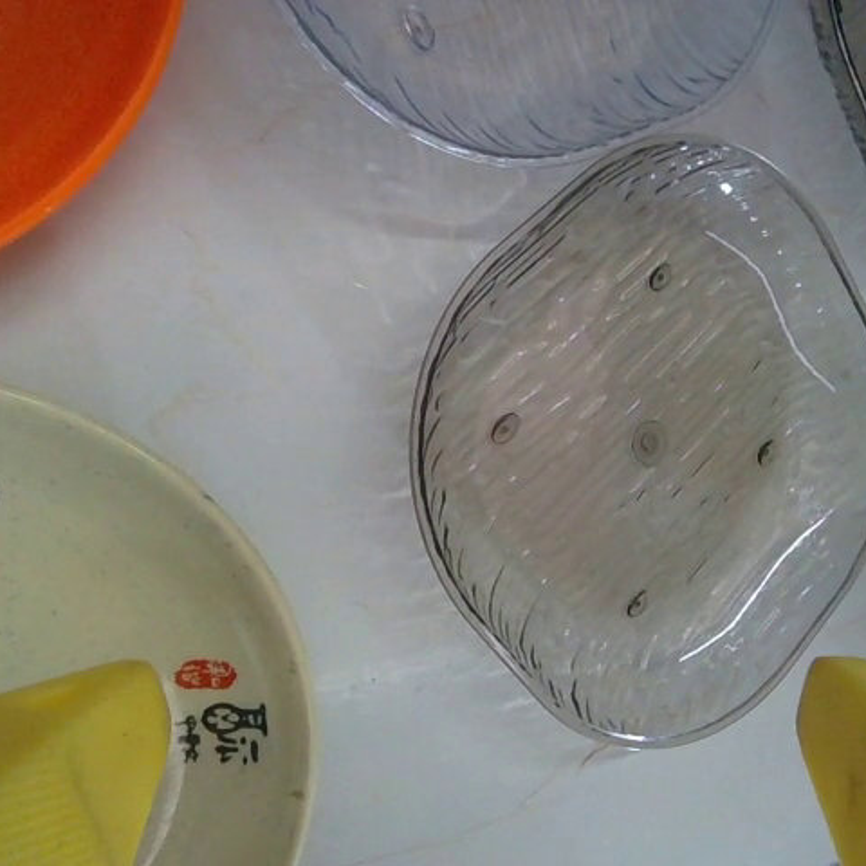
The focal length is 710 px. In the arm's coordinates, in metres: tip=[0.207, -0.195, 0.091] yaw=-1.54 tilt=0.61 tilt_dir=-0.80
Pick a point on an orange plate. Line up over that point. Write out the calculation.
Orange plate: pixel (18, 94)
Where the gripper would land: (328, 574)
Error right in the picture ≈ -0.056 m
Error up in the picture ≈ 0.093 m
Picture right, in the arm's axes = (cos(yaw), sin(yaw)) = (cos(-1.54), sin(-1.54)) = (0.031, -1.000)
Picture up, in the arm's axes = (-sin(yaw), cos(yaw)) = (1.000, 0.031)
Move = error right × picture right + error up × picture up = -0.056 × (0.031, -1.000) + 0.093 × (1.000, 0.031) = (0.091, 0.059) m
New position = tip + move = (0.207, -0.195) + (0.091, 0.059) = (0.298, -0.136) m
Distance to move = √(0.091² + 0.059²) = 0.108 m
Lined up already (within 0.02 m)? 0.108 ≥ 0.02, so no
